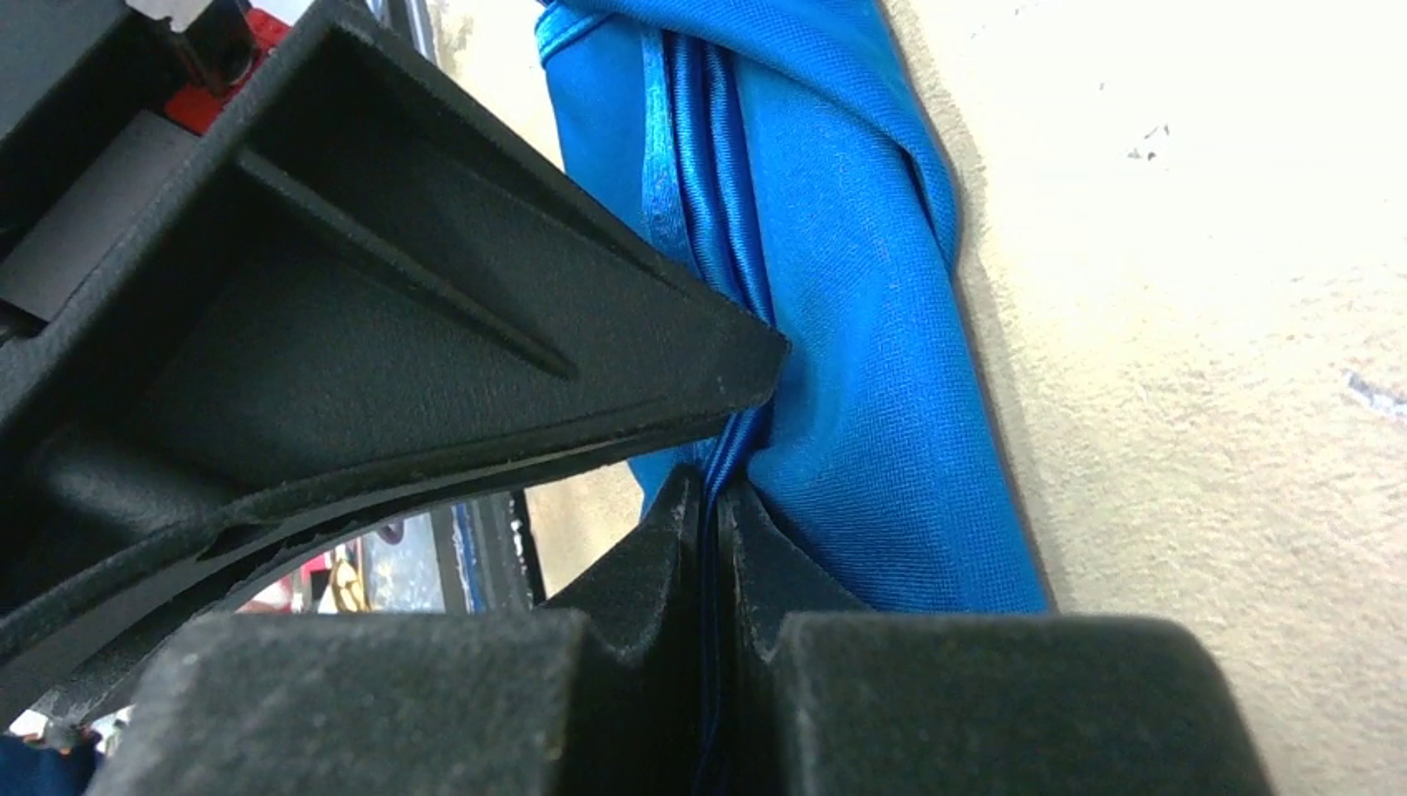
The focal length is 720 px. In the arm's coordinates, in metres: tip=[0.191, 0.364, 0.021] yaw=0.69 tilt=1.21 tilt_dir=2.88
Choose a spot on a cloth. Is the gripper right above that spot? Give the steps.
Cloth: pixel (745, 133)
Where the gripper would land: (709, 483)
Gap right in the image ≈ 0.016 m
Gap up in the image ≈ 0.068 m
Image right, in the arm's axes = (cos(yaw), sin(yaw)) = (cos(0.69), sin(0.69)) = (0.771, 0.637)
Image up, in the arm's axes = (-sin(yaw), cos(yaw)) = (-0.637, 0.771)
Move = gap right × image right + gap up × image up = 0.016 × (0.771, 0.637) + 0.068 × (-0.637, 0.771) = (-0.031, 0.063) m
Goal = tip + move = (0.191, 0.364) + (-0.031, 0.063) = (0.160, 0.427) m
Length of the move = √((-0.031)² + 0.063²) = 0.070 m
Lined up (within 0.02 m)? 0.070 ≥ 0.02, so no
